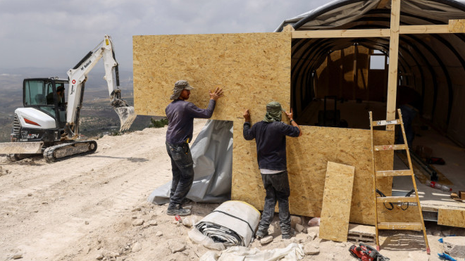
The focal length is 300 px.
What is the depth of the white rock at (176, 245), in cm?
483.2
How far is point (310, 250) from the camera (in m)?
4.746
